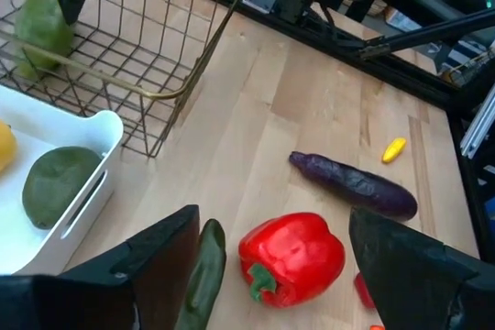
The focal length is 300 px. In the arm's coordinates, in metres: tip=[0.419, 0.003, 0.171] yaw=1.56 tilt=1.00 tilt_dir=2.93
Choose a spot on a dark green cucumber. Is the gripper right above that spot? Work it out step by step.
Dark green cucumber: at (202, 274)
Going straight down, the gripper lands at: (202, 300)
Gap right in the picture ≈ -0.002 m
Gap up in the picture ≈ 0.020 m
Picture right, in the arm's axes = (cos(yaw), sin(yaw)) = (cos(1.56), sin(1.56)) = (0.011, 1.000)
Picture up, in the arm's axes = (-sin(yaw), cos(yaw)) = (-1.000, 0.011)
Move = gap right × picture right + gap up × picture up = -0.002 × (0.011, 1.000) + 0.020 × (-1.000, 0.011) = (-0.020, -0.002) m
New position = tip + move = (0.419, 0.003) + (-0.020, -0.002) = (0.399, 0.001) m
Distance to move = √((-0.020)² + (-0.002)²) = 0.02010 m
Lined up (within 0.02 m)? 0.02010 ≥ 0.02, so no
